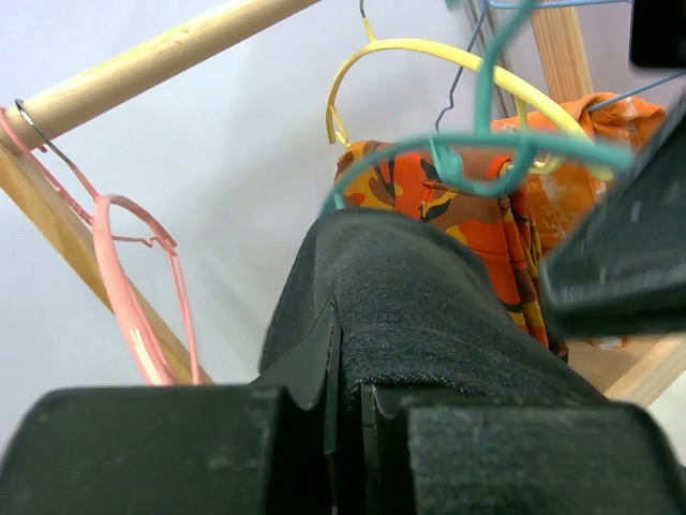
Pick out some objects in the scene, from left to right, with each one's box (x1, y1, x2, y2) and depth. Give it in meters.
1. wooden clothes rack: [0, 0, 686, 406], 0.483 m
2. yellow plastic hanger: [326, 16, 612, 180], 0.263 m
3. orange camouflage pants: [337, 141, 567, 359], 0.353 m

